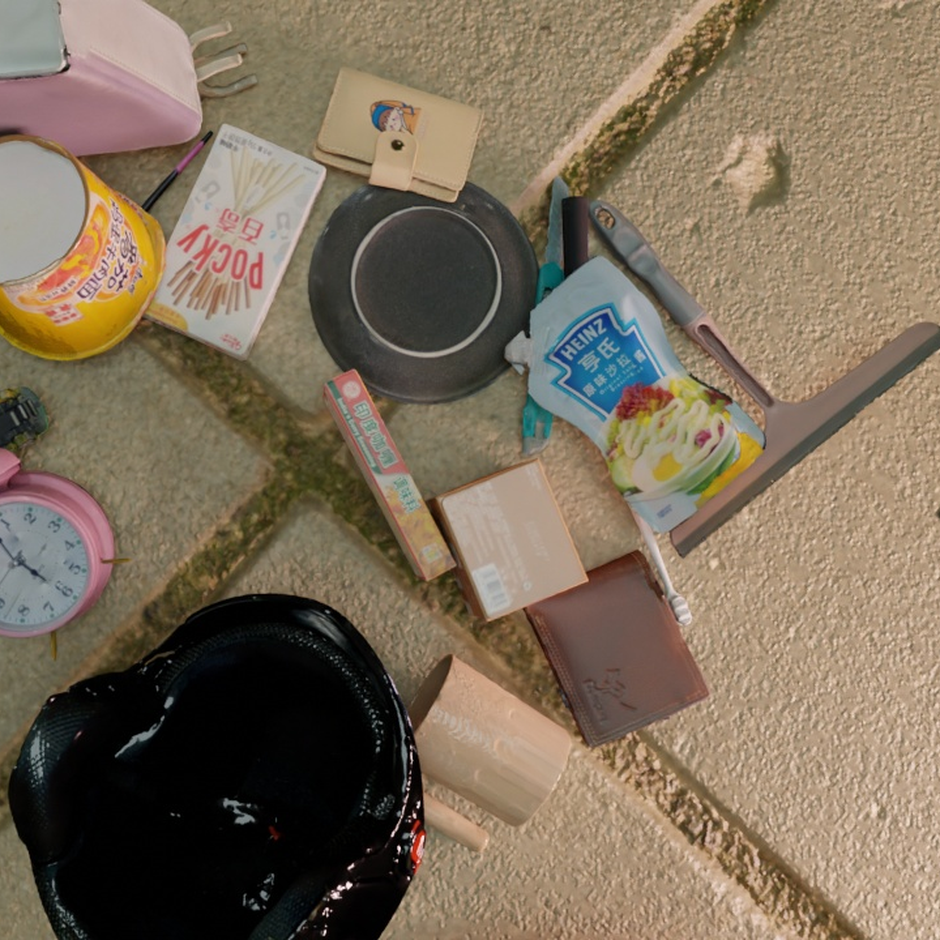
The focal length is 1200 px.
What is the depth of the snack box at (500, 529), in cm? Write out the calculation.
Endpoints: (481, 478), (531, 604)
Real size ≈ 9.7 cm
Apparent size = √((531 - 481)² + (604 - 478)²) = 136 px
Depth = focal length × real size / apparent size = 1200 × 9.7 / 136 = 85.6 cm
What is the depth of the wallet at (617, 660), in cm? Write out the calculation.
Endpoints: (588, 570), (658, 720)
Real size ≈ 12.3 cm
Apparent size = √((658 - 588)² + (720 - 570)²) = 166 px
Depth = focal length × real size / apparent size = 1200 × 12.3 / 166 = 88.9 cm
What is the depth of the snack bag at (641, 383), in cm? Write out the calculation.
Endpoints: (545, 297), (715, 493)
Real size ≈ 19.0 cm
Apparent size = √((715 - 545)² + (493 - 297)²) = 259 px
Depth = focal length × real size / apparent size = 1200 × 19.0 / 259 = 88.0 cm
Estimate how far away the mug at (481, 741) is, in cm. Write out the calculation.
Endpoints: (413, 696), (554, 789)
Real size ≈ 12.2 cm
Apparent size = √((554 - 413)² + (789 - 696)²) = 169 px
Depth = focal length × real size / apparent size = 1200 × 12.2 / 169 = 86.6 cm
